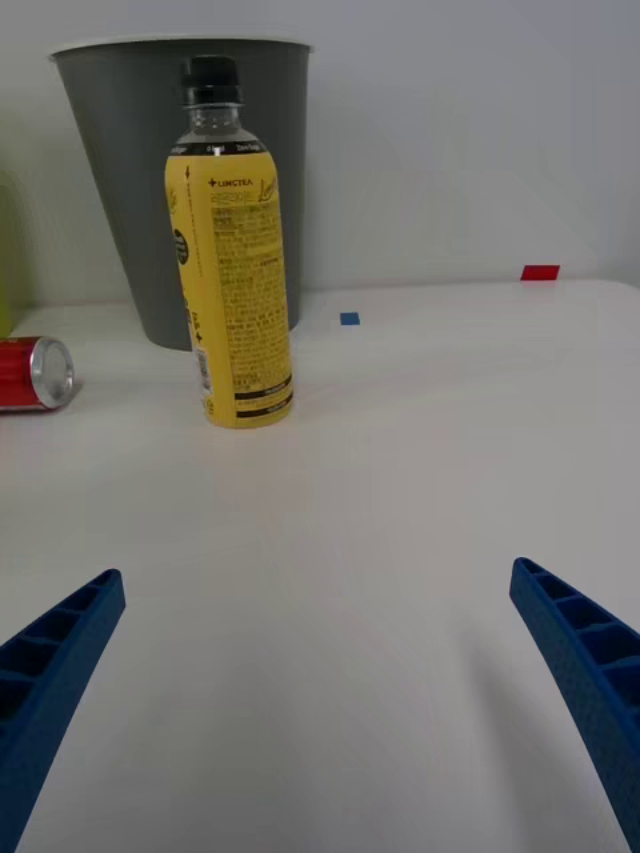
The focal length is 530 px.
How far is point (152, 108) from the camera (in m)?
0.36
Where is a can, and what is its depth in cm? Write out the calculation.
Pixel: (46, 375)
Edges: (37, 337), (37, 408)
Apparent span = 408 − 337 = 71 px
True span ≈ 4.9 cm
Distance from the camera = focal length × true span / apparent span = 530 × 4.9 / 71 = 36.6 cm
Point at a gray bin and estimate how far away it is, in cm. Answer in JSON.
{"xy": [127, 113], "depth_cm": 36.5}
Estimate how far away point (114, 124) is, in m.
0.37
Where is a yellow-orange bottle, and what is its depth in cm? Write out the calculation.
Pixel: (220, 193)
Edges: (209, 56), (243, 427)
Apparent span = √((243 − 209)² + (427 − 56)²) = 373 px
True span ≈ 20.3 cm
Distance from the camera = focal length × true span / apparent span = 530 × 20.3 / 373 = 28.8 cm
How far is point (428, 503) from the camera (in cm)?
27.6
